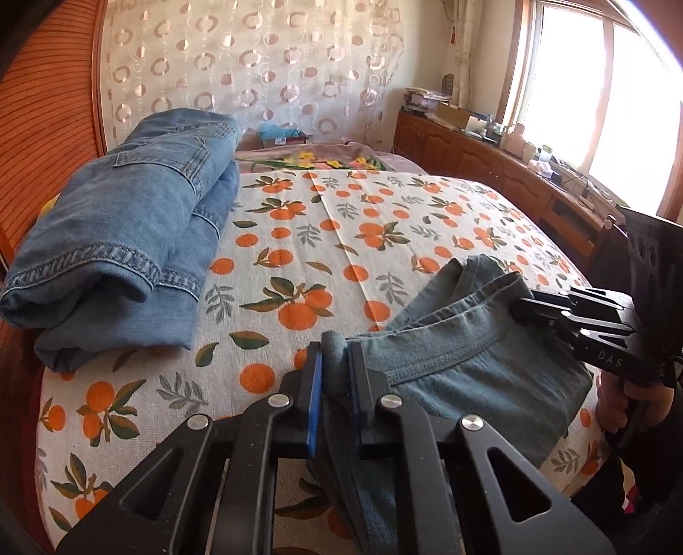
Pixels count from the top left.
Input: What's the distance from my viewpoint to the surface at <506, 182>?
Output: ~123.5cm.
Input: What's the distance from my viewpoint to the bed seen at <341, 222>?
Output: ~28.1cm.
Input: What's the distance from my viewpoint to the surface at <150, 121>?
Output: ~21.6cm.
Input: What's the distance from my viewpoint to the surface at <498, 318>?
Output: ~19.0cm.
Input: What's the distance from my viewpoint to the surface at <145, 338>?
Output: ~12.2cm.
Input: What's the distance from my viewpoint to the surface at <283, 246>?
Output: ~24.1cm.
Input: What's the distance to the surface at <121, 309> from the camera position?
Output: ~11.6cm.
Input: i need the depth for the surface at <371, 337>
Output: ~16.3cm.
